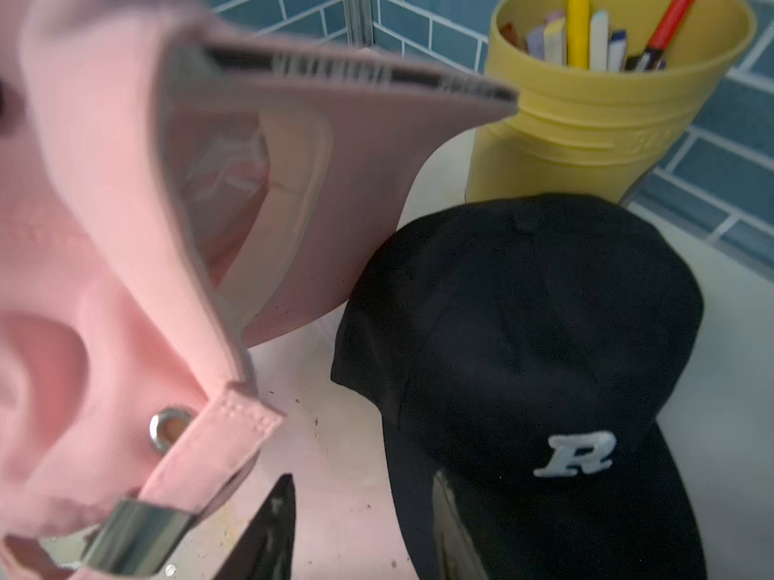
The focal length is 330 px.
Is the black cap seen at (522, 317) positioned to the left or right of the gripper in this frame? Right
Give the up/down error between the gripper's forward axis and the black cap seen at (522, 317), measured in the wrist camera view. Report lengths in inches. 0.5 inches up
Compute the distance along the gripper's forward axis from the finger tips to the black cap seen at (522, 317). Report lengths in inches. 2.9 inches
